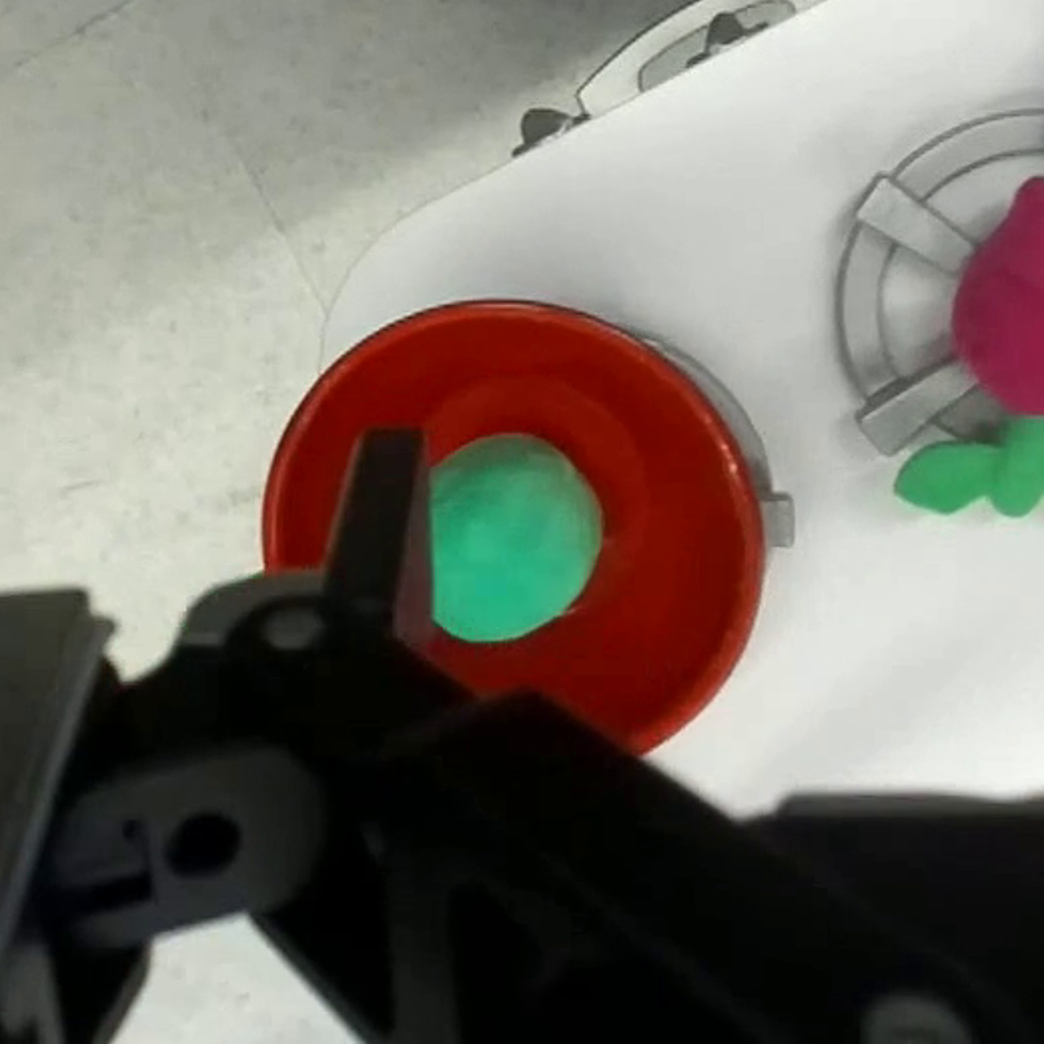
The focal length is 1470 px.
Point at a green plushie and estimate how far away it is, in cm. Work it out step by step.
Position in the image: (513, 505)
Edge pixels: (515, 435), (515, 638)
Apparent span = 638 - 435 = 203 px
True span: about 6.4 cm
Distance = focal length * true span / apparent span = 1470 * 6.4 / 203 = 46.3 cm
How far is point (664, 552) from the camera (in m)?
0.487
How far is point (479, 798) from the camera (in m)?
0.088
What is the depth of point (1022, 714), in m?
0.528
